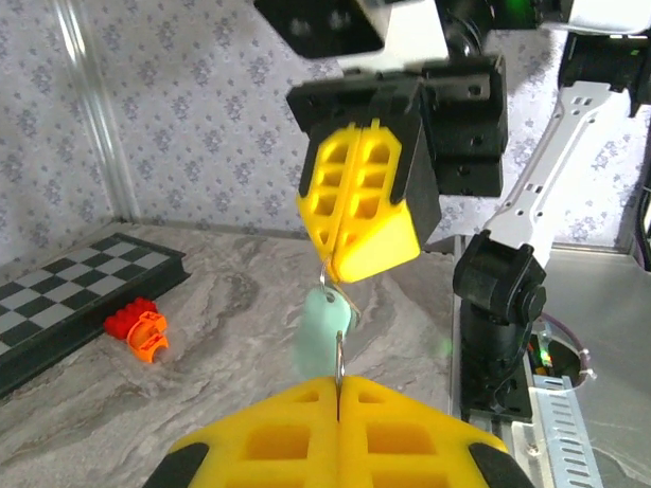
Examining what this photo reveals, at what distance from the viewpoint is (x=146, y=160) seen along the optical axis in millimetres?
897

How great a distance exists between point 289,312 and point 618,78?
0.47m

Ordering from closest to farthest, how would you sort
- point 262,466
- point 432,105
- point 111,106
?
1. point 262,466
2. point 432,105
3. point 111,106

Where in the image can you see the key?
[323, 325]

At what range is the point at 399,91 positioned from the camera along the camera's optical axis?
6.93 inches

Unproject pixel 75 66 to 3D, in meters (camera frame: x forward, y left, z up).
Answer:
(0.805, 0.483, 0.345)

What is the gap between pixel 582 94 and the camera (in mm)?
422

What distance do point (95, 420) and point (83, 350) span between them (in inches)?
5.12

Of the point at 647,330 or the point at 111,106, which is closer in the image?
the point at 647,330

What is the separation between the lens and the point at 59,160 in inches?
31.60

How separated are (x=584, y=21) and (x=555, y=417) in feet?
1.21

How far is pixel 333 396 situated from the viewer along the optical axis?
3.11 inches

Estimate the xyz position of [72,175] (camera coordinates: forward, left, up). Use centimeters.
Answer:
(83.4, 50.7, 13.8)

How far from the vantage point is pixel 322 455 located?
6.1cm

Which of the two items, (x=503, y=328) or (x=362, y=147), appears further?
(x=503, y=328)

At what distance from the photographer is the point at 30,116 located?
2.429 ft

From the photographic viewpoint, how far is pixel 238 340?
542 millimetres

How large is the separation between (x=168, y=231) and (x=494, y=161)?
0.76 m
